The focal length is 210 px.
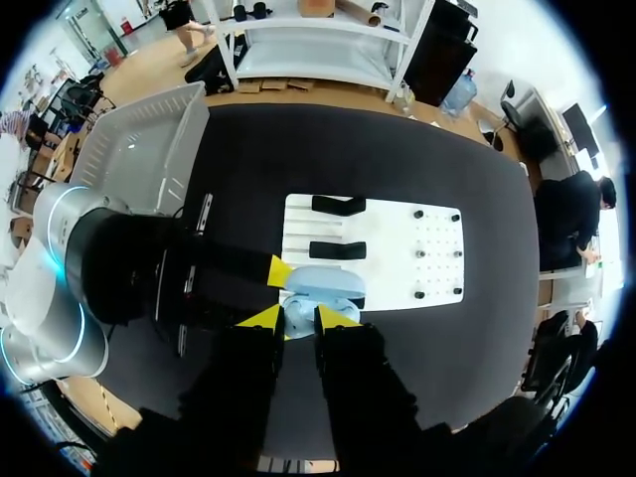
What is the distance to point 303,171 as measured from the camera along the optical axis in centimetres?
30.6

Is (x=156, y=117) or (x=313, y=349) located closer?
(x=313, y=349)

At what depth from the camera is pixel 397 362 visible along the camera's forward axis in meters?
0.252

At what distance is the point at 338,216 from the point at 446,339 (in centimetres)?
27.8

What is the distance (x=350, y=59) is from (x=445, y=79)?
72.7 cm

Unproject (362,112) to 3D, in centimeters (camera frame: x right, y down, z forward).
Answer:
(10.4, -22.1, 33.5)

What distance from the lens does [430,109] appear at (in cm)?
123.7

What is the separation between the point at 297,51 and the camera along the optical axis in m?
1.147

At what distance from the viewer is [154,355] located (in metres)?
0.240

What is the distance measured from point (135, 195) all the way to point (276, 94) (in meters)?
1.285

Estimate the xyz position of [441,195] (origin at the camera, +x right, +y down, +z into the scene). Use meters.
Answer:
(0.235, -0.063, 0.306)

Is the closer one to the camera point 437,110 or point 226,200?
point 226,200

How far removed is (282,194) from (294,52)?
154.7 centimetres

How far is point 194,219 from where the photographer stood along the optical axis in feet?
0.950

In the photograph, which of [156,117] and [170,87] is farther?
[170,87]

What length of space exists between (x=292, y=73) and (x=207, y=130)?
118.6 centimetres

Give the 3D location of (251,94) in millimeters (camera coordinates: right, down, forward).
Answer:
(-385, -978, 1233)

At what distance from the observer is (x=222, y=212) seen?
292 millimetres

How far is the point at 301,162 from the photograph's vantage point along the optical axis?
0.309 meters

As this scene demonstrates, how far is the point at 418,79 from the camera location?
1.058 meters

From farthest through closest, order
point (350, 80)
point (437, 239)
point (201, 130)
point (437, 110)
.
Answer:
1. point (437, 110)
2. point (350, 80)
3. point (201, 130)
4. point (437, 239)

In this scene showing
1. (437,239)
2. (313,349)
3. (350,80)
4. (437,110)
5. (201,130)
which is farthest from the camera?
(437,110)

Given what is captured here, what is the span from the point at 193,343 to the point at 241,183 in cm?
25.7
